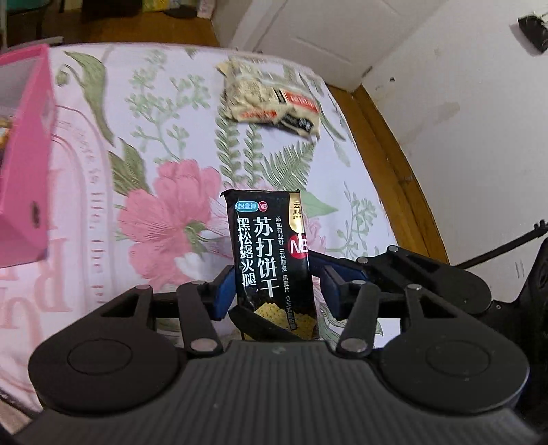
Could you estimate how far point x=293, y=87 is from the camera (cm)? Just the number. 39.5
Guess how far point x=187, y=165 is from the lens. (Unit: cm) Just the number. 29.8
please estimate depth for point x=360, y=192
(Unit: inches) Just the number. 17.3
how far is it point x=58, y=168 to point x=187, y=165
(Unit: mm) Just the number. 167
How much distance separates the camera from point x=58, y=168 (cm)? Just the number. 21.0
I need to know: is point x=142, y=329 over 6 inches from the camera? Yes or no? No.
